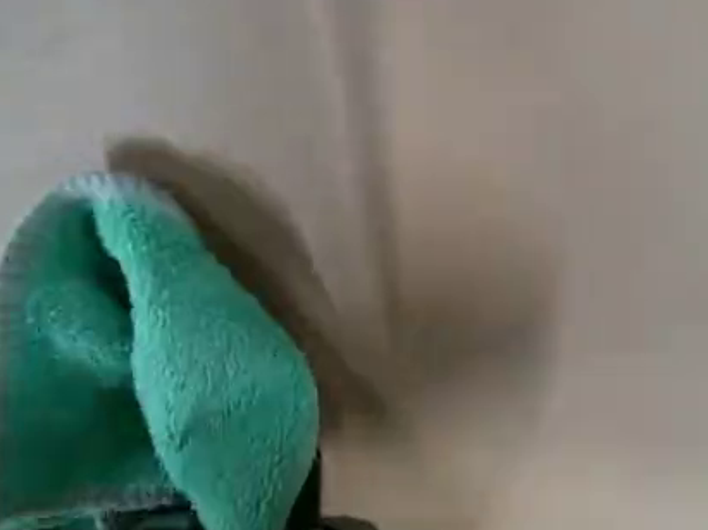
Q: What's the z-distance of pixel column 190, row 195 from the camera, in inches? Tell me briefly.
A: Seen from the camera, pixel column 190, row 195 lies at a depth of 4.9 inches.
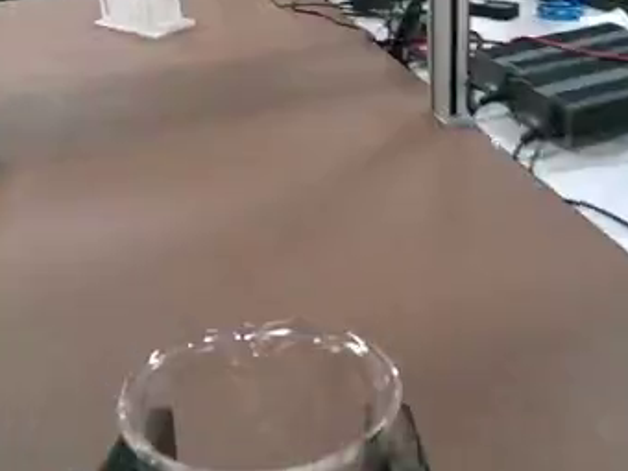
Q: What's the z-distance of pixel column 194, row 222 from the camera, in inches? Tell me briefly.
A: Seen from the camera, pixel column 194, row 222 lies at a depth of 29.4 inches.
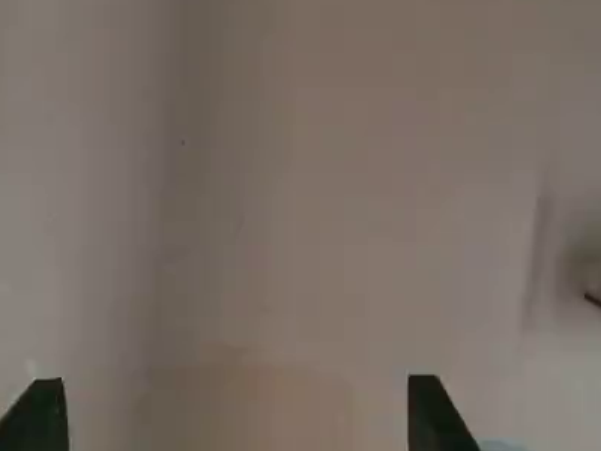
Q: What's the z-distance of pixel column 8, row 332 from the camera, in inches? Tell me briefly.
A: Seen from the camera, pixel column 8, row 332 lies at a depth of 23.5 inches.
